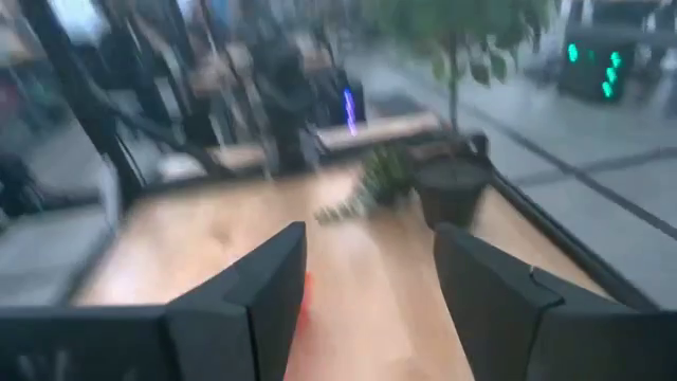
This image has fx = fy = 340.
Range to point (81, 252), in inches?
Approximately 23.9 inches.
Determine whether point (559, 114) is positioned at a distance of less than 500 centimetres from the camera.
Yes.
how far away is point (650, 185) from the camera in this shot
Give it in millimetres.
It's 1774 millimetres away.
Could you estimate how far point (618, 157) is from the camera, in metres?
2.005 metres, roughly.
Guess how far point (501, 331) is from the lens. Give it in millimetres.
Roughly 70 millimetres from the viewpoint.
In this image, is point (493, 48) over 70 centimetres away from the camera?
No.
